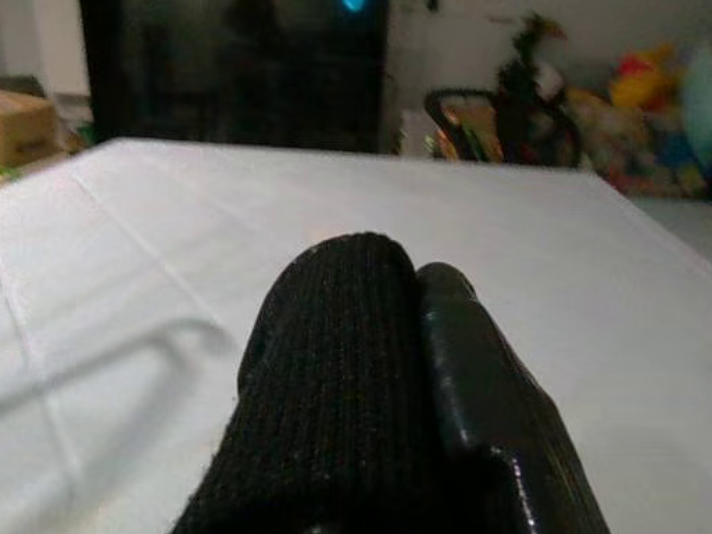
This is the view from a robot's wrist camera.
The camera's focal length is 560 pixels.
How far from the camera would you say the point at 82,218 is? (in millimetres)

538

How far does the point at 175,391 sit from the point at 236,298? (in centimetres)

11.4

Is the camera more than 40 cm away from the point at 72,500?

No

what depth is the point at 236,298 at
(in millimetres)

404

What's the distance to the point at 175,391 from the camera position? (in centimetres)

29.9

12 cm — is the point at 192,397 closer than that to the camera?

No

